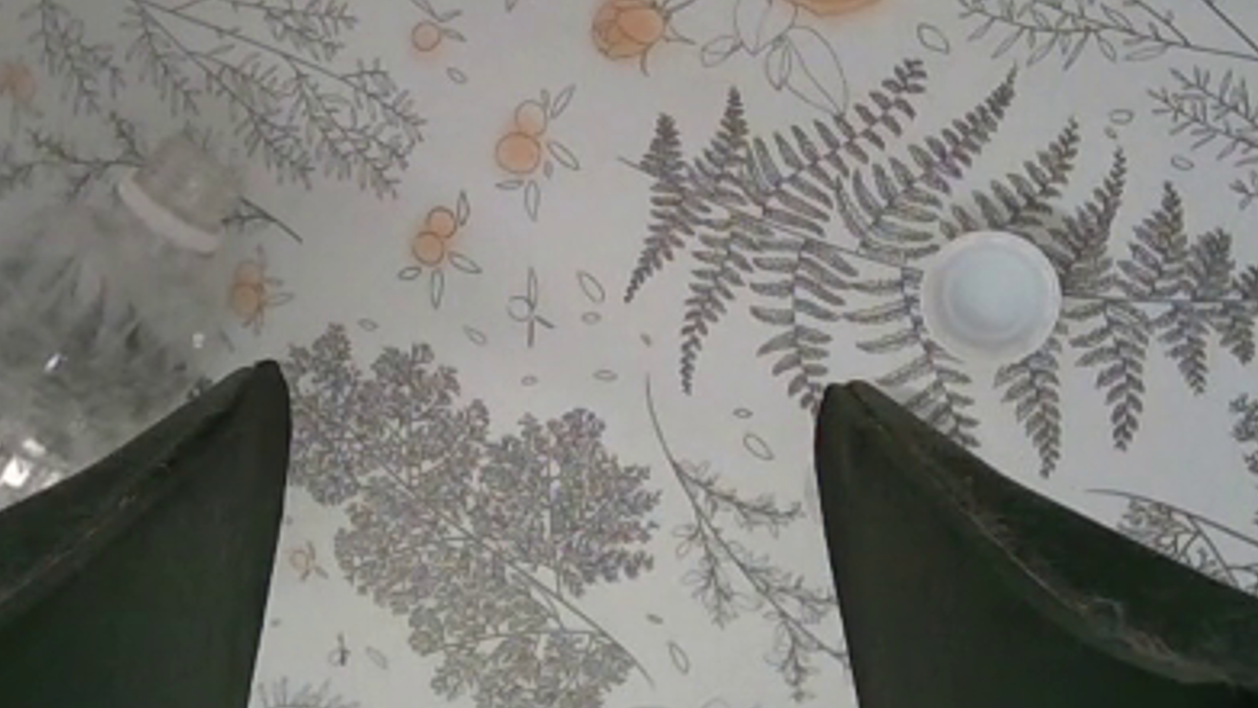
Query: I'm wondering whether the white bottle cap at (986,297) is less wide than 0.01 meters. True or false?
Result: false
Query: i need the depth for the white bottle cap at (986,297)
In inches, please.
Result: I'd say 11.6 inches.
